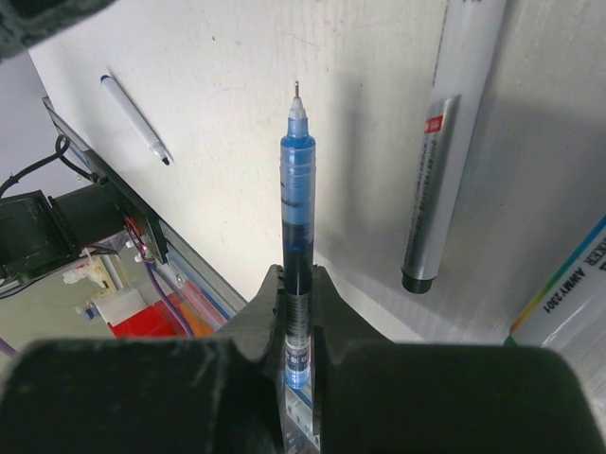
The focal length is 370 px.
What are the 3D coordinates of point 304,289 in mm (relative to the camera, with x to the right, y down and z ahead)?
(0, 20, 122)

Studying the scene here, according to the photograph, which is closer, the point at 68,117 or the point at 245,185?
the point at 245,185

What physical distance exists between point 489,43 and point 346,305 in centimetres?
6.8

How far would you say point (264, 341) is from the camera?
0.242 ft

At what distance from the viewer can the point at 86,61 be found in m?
0.298

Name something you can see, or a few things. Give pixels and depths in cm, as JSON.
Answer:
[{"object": "blue pen", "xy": [295, 199], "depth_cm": 10.2}, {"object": "grey marker", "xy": [444, 142], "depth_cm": 7.9}]

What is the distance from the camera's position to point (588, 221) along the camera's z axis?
7.3 centimetres

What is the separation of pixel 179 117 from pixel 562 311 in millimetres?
196

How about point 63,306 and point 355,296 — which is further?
point 63,306

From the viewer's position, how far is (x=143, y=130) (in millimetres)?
245

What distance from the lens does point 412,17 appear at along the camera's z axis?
0.082 metres

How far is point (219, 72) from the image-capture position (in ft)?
0.504

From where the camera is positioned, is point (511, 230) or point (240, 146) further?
point (240, 146)

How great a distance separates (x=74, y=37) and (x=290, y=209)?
301 millimetres

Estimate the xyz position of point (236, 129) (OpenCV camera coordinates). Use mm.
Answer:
(-30, -45, 164)

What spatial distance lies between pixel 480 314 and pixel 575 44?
70 millimetres

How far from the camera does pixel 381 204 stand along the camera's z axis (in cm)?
11.6

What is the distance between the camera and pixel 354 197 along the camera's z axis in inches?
4.89
